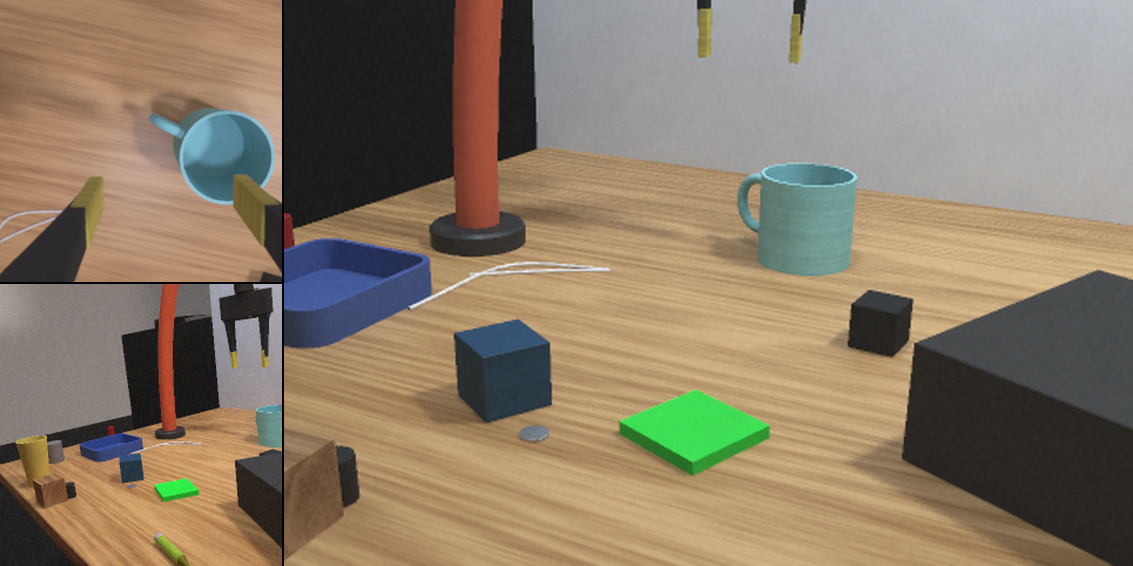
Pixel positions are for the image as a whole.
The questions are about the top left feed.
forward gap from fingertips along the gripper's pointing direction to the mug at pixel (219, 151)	17.9 centimetres.
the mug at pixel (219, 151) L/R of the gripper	Right.
